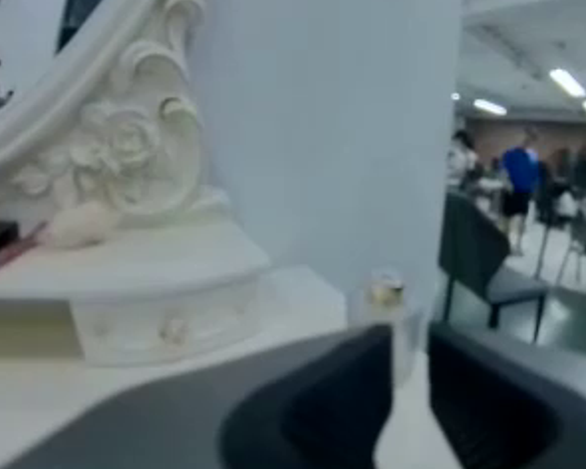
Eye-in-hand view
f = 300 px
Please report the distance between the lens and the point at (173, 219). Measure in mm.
371 mm
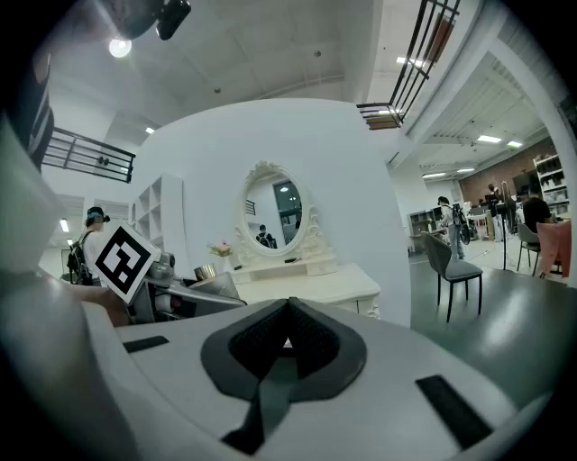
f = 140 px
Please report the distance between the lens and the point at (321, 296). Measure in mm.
464 mm
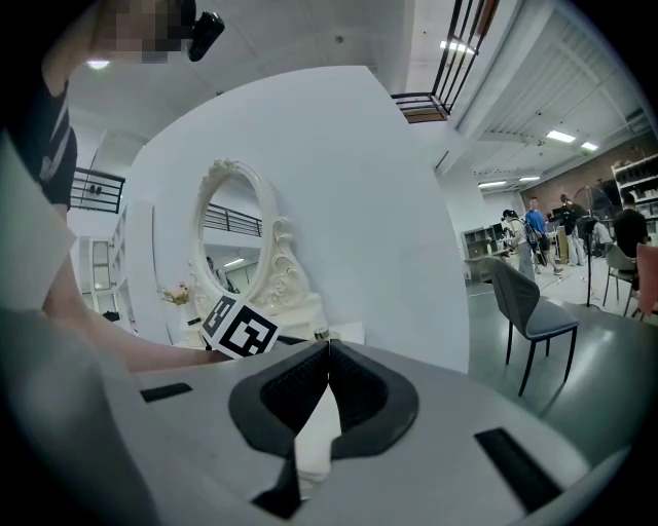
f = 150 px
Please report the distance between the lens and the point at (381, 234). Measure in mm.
513 mm
